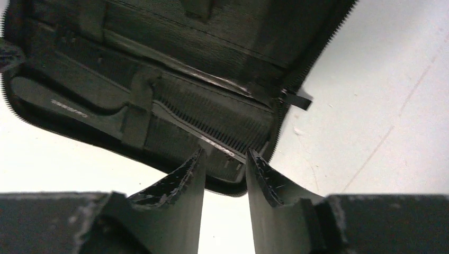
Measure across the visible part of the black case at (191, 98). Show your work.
Actual size ≈ 24.5 cm
Endpoints: (4, 98), (304, 98)
Size in pixels = 304 - 4 = 300 px
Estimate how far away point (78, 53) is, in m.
0.167
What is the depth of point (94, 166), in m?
0.220
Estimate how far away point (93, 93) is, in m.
0.180
